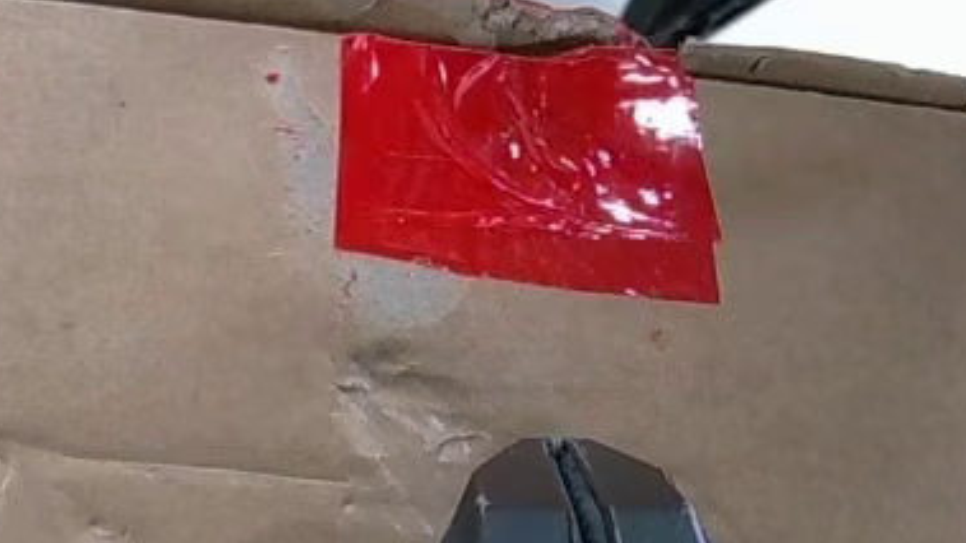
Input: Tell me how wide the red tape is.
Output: Approximately 1.8 inches.
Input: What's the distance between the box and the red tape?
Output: Approximately 1.6 inches.
